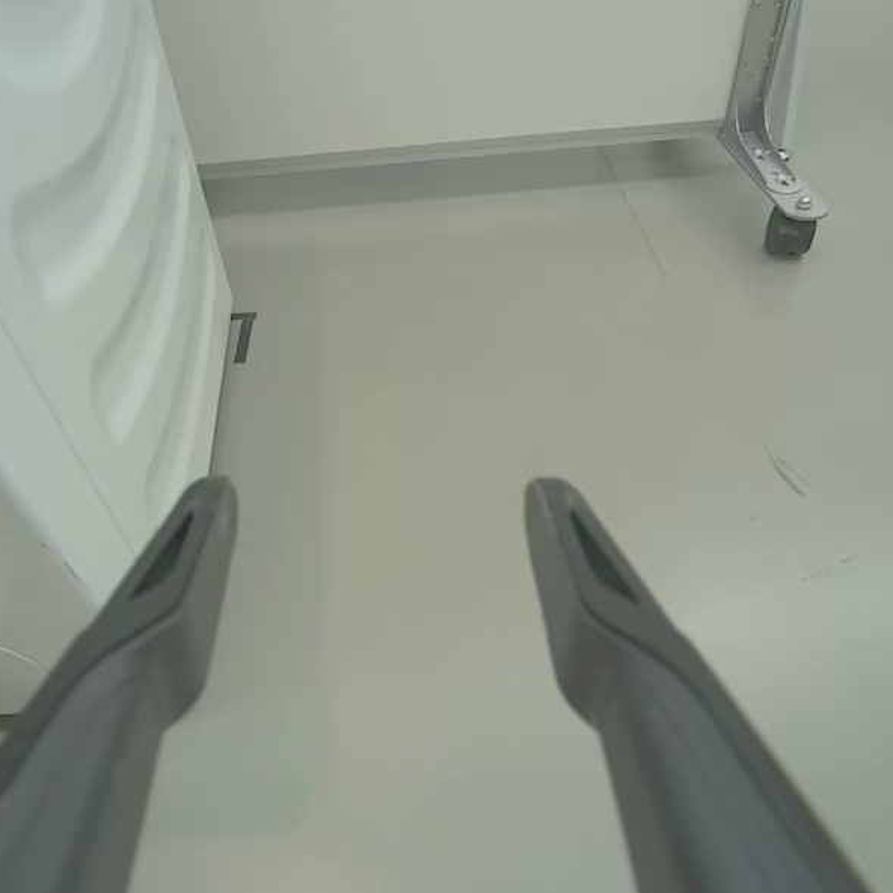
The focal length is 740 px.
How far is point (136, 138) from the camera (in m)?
0.546
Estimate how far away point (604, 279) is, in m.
0.801
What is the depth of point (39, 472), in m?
0.346
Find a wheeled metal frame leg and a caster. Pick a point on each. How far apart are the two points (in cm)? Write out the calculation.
Wheeled metal frame leg: at (744, 133), depth: about 84.5 cm
Caster: at (791, 234), depth: about 75.6 cm
Difference across the image: about 14.8 cm
Depth difference = 84.5 - 75.6 = 8.9 cm
Straight-line distance = sqrt(difference across the image^2 + depth difference^2) = sqrt(14.8^2 + 8.9^2) = 17.3 cm
